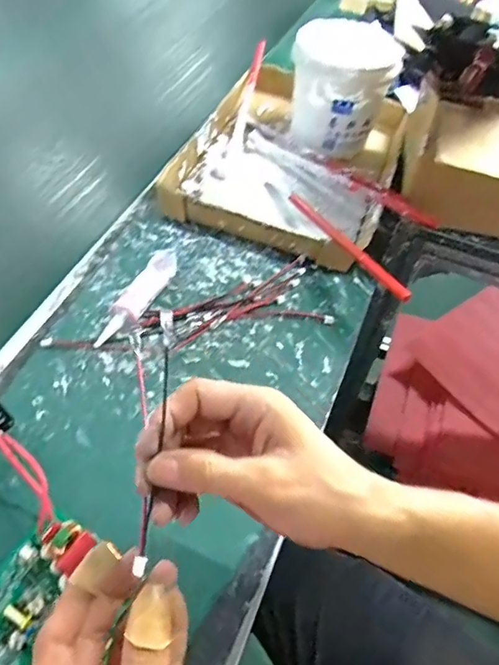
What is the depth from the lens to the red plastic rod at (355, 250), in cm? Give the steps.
Edge pixels: (289, 196), (409, 300)
True span parallel to the image plane ≈ 15.6 cm
Span in pixels = √((409 - 289)² + (300 - 196)²) = 159 px
Focal length ≈ 500 px
Depth = focal length · true span / span in pixels = 500 · 15.6 / 159 = 49.1 cm
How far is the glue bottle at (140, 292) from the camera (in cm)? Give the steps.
Edge pixels: (175, 251), (94, 348)
True span parallel to the image plane ≈ 11.9 cm
Span in pixels = √((175 - 94)² + (348 - 251)²) = 126 px
Depth = focal length · true span / span in pixels = 500 · 11.9 / 126 = 47.2 cm
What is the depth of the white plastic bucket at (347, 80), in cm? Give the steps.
Edge pixels: (346, 18), (346, 159)
True span parallel to the image plane ≈ 17.5 cm
Span in pixels = 159 - 18 = 141 px
Depth = focal length · true span / span in pixels = 500 · 17.5 / 141 = 62.1 cm
